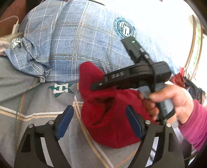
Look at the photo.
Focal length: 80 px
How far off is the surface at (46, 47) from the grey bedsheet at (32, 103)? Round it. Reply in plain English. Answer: The direct distance between the grey bedsheet at (32, 103) and the surface at (46, 47) works out to 20 cm.
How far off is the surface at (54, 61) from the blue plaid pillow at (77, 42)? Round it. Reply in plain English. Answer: The direct distance between the blue plaid pillow at (77, 42) and the surface at (54, 61) works out to 12 cm.
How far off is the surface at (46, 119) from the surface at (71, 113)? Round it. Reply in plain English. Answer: The direct distance between the surface at (71, 113) and the surface at (46, 119) works out to 11 cm.
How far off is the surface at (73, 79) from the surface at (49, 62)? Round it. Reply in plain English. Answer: The direct distance between the surface at (49, 62) and the surface at (73, 79) works out to 13 cm.
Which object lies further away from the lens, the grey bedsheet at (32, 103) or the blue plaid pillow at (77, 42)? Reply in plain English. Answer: Checking the grey bedsheet at (32, 103) against the blue plaid pillow at (77, 42), the farther from the camera turns out to be the blue plaid pillow.
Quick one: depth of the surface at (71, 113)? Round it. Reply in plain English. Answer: Along the camera's viewing axis, the surface at (71, 113) is 10 cm out.
